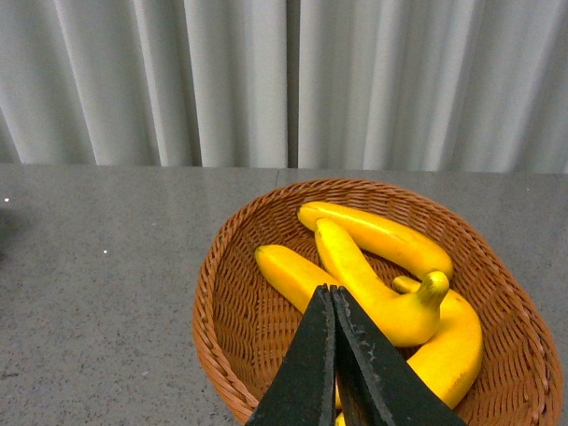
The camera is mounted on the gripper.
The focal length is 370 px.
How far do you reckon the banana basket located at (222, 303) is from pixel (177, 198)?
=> Around 0.291 meters.
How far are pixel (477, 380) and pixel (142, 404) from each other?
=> Somewhere around 0.248 meters.
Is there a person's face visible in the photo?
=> No, there is not.
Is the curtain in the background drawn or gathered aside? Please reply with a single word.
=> Drawn
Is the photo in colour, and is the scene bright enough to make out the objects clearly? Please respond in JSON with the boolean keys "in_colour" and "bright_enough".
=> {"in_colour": true, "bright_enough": true}
